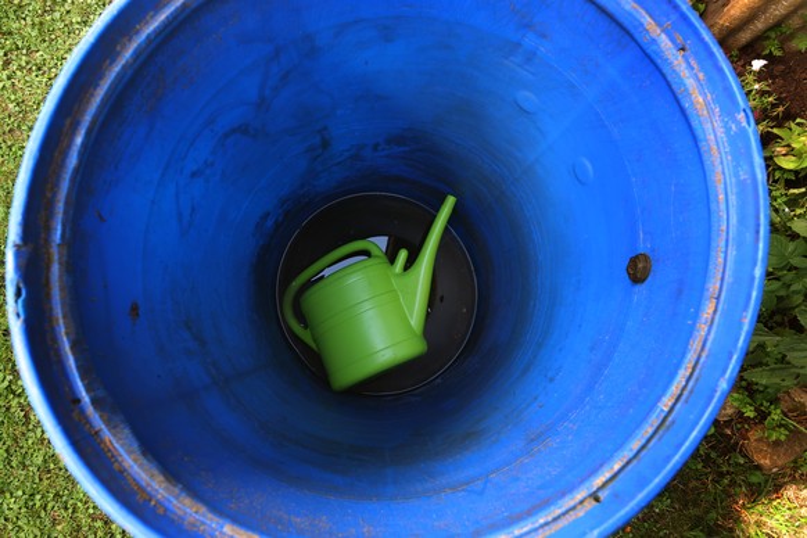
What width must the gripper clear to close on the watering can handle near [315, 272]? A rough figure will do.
Roughly 3 cm
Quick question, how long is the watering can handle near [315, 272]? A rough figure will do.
Roughly 26 cm
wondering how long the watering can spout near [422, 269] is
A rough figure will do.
Roughly 29 cm
